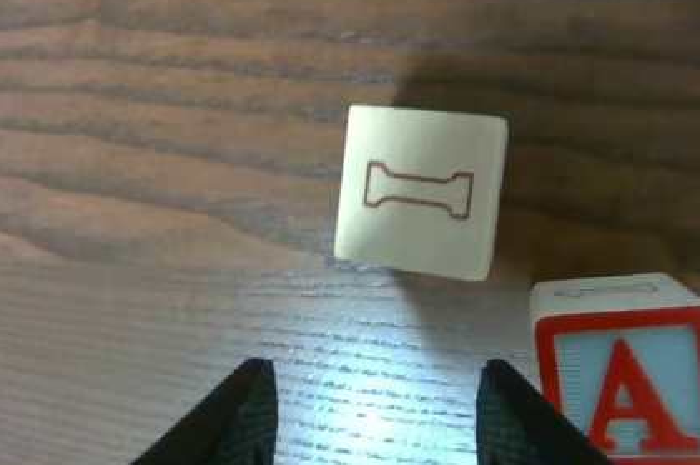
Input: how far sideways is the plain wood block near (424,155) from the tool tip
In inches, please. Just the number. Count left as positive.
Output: -0.4
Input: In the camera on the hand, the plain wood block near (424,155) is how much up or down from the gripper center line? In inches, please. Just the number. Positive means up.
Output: 1.4
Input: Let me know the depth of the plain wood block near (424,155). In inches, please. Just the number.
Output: 3.9
